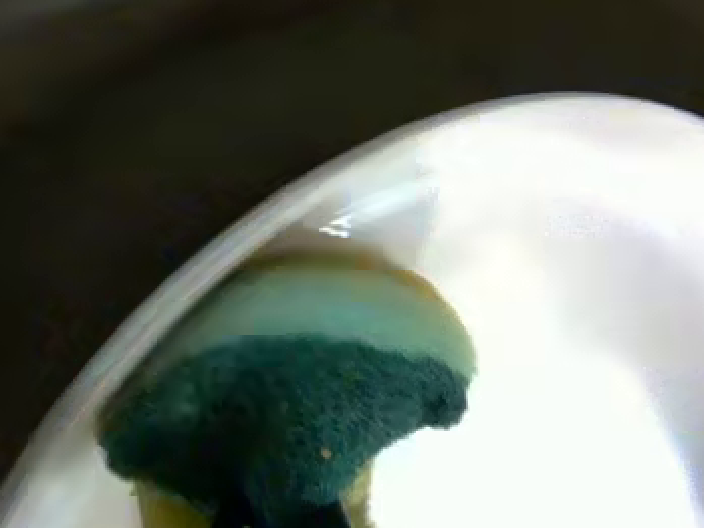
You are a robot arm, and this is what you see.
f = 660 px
The depth at the point at <331, 174> is 4.1 in.
From where the picture was taken, the sponge located at <287, 410> is about 3.4 in away.
Measured from the camera, the plate located at <610, 379> is 5.8 in away.
The distance separating the plate located at <610, 379> and the sponge located at <287, 410> is roughly 3.5 in.
